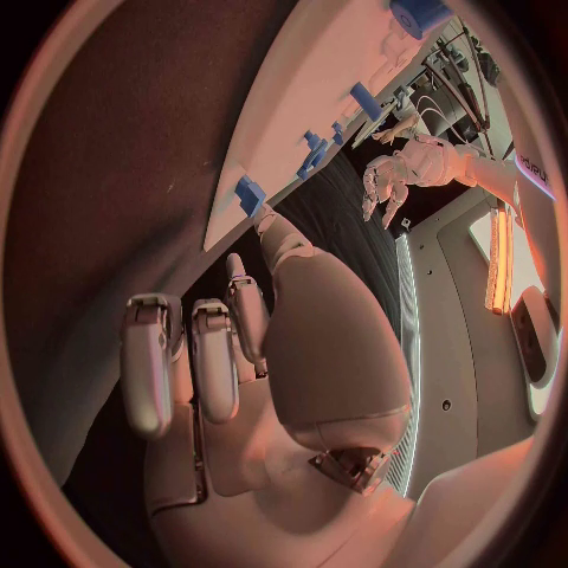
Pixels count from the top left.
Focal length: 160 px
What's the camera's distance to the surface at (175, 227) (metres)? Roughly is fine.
approx. 0.10 meters
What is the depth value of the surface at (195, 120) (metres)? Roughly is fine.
approx. 0.05 meters
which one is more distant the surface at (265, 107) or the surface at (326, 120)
the surface at (326, 120)
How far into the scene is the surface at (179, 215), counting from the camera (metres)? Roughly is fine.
approx. 0.10 meters
